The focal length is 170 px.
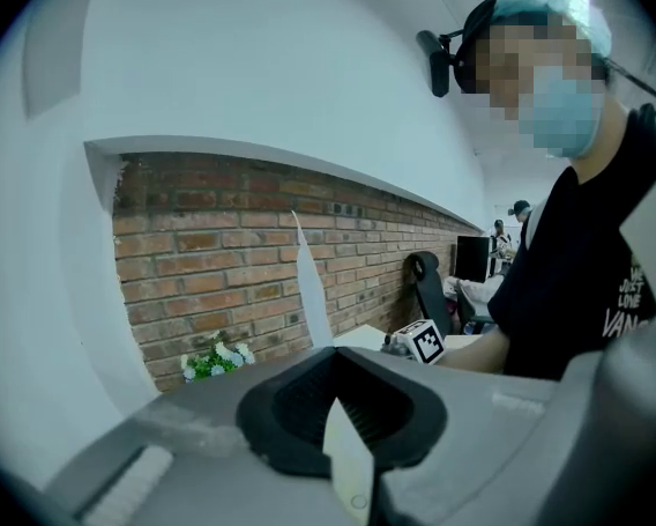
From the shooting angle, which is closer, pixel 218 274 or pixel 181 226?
pixel 181 226

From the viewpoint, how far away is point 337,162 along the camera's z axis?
48.3cm

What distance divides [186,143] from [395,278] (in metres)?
1.085

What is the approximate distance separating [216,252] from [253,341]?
31.2 cm

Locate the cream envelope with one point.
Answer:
[350,467]

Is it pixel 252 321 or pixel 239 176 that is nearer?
pixel 239 176

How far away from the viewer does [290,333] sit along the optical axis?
0.618 meters

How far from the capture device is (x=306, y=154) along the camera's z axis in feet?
1.370

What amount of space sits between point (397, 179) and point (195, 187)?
74.6 centimetres

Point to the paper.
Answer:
(308, 288)

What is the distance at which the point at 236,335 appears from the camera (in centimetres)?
49.6

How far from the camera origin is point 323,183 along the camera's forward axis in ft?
2.079

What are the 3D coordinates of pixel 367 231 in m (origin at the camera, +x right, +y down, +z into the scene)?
(0.192, -0.150, 0.819)

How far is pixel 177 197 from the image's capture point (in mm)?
360

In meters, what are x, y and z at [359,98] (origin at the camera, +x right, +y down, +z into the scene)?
(0.116, -0.611, 0.497)

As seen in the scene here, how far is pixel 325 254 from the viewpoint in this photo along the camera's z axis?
0.679m

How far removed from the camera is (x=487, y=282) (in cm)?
146.2

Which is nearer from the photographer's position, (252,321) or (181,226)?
(181,226)

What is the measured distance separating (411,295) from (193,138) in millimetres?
1357
